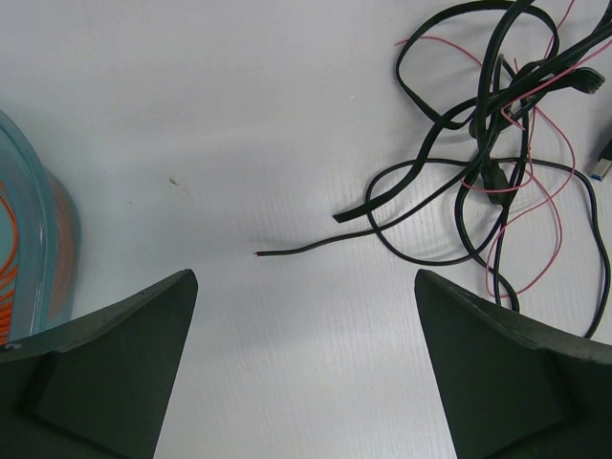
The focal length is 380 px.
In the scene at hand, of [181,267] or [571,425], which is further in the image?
[181,267]

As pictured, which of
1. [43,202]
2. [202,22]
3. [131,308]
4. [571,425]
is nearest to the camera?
[571,425]

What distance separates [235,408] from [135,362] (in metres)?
0.20

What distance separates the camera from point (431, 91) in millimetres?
256

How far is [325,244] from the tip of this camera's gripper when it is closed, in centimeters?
11.4

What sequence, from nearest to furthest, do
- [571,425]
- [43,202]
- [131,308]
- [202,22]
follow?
[571,425] < [131,308] < [43,202] < [202,22]

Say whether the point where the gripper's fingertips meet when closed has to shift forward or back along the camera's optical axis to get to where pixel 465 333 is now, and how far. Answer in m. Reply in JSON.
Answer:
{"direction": "back", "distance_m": 0.046}

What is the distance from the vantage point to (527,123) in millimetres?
259

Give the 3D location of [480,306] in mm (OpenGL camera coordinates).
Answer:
(47, -19, -102)

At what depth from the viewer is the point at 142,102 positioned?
25.1cm

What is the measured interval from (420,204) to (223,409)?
20.2 cm

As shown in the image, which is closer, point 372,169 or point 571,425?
point 571,425

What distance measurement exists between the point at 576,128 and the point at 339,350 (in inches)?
9.01

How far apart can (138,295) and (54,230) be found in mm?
98

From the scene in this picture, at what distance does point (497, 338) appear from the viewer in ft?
0.28

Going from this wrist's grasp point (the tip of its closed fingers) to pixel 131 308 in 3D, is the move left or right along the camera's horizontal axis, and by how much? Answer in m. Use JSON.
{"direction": "left", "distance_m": 0.047}

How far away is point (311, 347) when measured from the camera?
26.9cm

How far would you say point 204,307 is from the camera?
10.39 inches

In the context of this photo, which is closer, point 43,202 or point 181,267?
point 43,202

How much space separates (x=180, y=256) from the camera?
10.25 inches

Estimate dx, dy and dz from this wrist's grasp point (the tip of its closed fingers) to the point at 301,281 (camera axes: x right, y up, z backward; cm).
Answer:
(-0.3, -1.5, -11.5)

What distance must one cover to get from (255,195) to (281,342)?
10.6 cm

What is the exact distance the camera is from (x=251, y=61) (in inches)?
9.87

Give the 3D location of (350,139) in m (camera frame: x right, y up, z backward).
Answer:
(0.029, 0.066, -0.257)

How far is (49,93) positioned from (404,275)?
10.73 inches

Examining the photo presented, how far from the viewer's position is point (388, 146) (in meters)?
0.26

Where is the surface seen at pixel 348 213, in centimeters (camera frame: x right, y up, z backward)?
(2.8, 1.5, -26.0)
